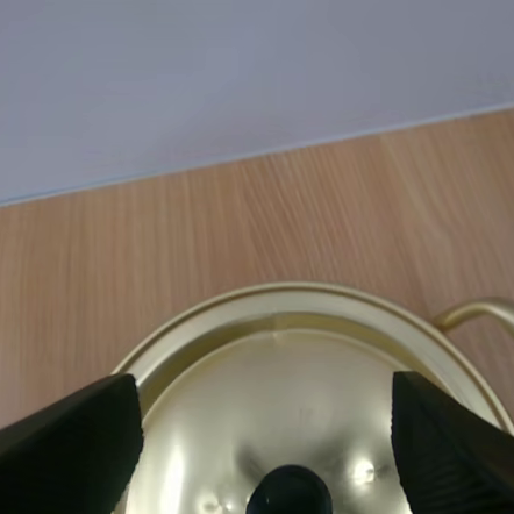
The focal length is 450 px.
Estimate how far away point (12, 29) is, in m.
0.189
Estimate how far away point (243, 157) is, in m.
0.293
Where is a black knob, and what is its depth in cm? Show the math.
Position in the image: (288, 508)
Opposite edges: (245, 511), (332, 511)
Apparent size = 332 - 245 = 87 px
True size ≈ 2.6 cm
Depth = focal length × true size / apparent size = 450 × 2.6 / 87 = 13.4 cm
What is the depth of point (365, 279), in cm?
25.9
